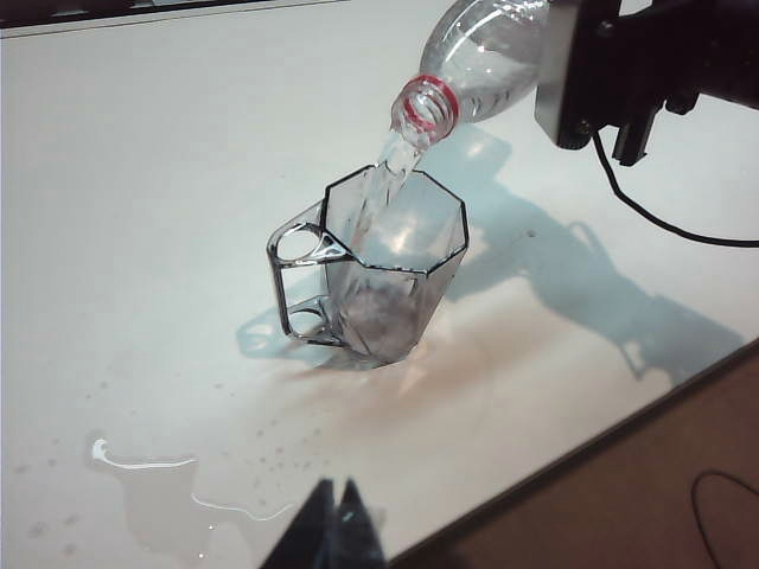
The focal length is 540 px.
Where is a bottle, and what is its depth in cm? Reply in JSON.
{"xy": [480, 58], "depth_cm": 27.5}
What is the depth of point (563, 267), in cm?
42.2
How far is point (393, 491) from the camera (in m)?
0.295
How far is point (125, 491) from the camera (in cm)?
27.5
